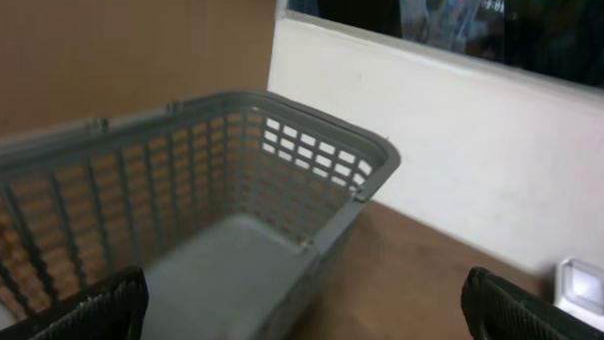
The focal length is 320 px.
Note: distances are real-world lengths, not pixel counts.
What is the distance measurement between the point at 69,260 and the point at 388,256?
533mm

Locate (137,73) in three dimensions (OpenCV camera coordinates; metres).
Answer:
(-0.262, -0.154, 0.514)

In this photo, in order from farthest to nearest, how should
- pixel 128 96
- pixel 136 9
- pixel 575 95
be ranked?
pixel 575 95
pixel 128 96
pixel 136 9

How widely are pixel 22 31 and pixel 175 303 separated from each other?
38.9 cm

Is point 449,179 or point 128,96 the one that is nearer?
point 128,96

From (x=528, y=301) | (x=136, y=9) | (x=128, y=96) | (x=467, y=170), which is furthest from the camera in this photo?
(x=467, y=170)

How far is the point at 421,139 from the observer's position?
28.10 inches

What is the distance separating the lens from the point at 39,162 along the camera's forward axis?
12.18 inches

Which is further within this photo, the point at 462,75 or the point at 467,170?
the point at 467,170

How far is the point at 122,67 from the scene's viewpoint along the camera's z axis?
0.491 metres

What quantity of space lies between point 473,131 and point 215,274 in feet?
1.848

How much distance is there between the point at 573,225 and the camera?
0.617m

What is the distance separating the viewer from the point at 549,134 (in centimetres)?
58.8

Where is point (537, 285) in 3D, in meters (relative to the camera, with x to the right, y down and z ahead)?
(0.487, 0.239, 0.655)

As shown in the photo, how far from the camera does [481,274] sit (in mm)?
86

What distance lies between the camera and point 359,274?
0.605 metres

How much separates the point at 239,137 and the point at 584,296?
668 mm

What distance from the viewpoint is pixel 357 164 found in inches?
18.88

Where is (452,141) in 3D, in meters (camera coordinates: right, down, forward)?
(0.318, -0.061, 0.680)

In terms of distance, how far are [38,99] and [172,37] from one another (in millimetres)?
221

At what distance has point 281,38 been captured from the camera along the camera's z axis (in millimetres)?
788

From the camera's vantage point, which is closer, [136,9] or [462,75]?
[136,9]

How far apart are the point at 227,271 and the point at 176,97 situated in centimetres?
32.8
